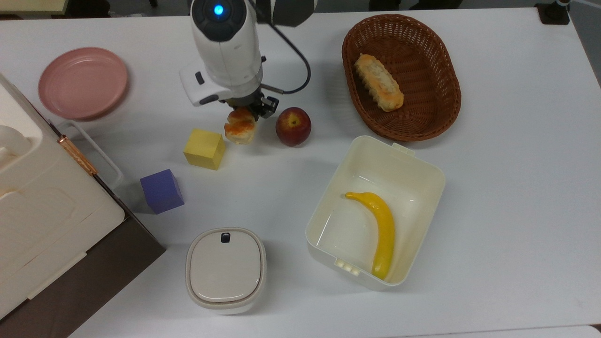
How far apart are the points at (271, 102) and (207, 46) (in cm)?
24.4
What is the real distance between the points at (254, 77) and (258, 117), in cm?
21.1
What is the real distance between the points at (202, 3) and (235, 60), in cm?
8.1
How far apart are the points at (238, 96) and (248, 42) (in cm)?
13.7
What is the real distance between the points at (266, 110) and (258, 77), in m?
0.122
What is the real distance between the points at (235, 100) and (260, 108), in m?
0.115
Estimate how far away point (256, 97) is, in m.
0.729
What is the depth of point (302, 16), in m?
0.604
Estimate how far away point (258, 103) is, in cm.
75.6
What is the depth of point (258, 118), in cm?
85.2
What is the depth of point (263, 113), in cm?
79.8
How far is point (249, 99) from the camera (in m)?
0.716
